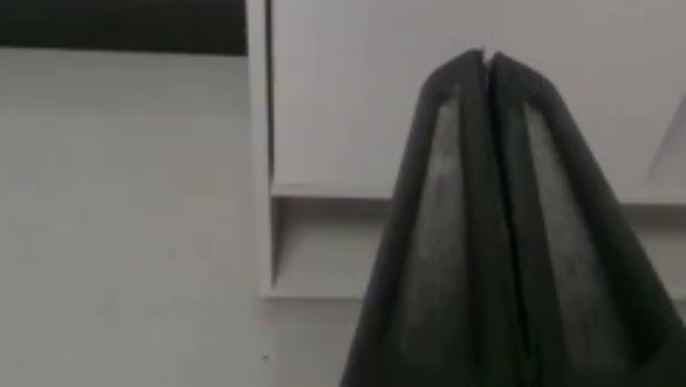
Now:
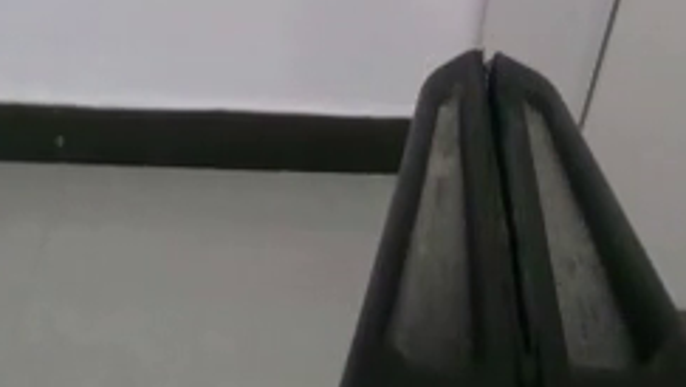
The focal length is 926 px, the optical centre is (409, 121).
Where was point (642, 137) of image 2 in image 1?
out of view
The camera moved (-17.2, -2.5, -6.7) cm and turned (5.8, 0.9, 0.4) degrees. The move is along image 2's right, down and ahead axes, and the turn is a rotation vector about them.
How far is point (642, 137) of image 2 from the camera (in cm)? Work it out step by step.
Same point in image 1: out of view, so can't triangulate
Depth by eye ≈ 49.1 cm
